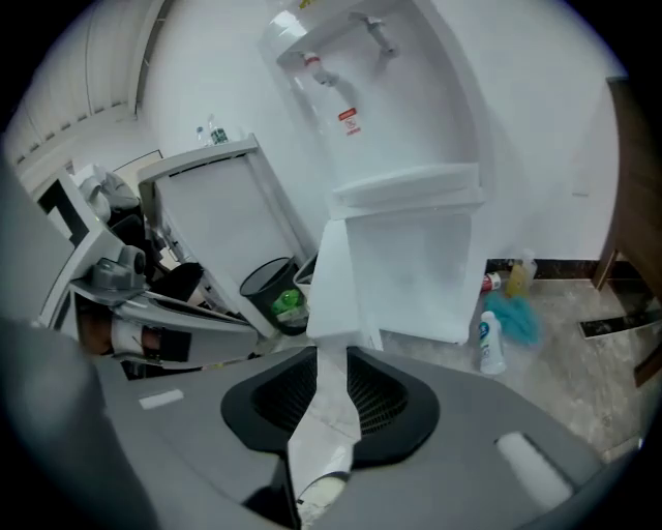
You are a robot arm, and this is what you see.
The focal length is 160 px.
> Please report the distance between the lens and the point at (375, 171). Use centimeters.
23.0cm.
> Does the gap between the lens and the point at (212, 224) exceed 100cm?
No.
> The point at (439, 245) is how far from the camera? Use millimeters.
236mm, roughly.
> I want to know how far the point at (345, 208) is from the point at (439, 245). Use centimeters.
Looks like 17.7cm.
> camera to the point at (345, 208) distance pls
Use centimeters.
Close to 27.6cm.
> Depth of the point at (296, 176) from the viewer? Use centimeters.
56.4cm.
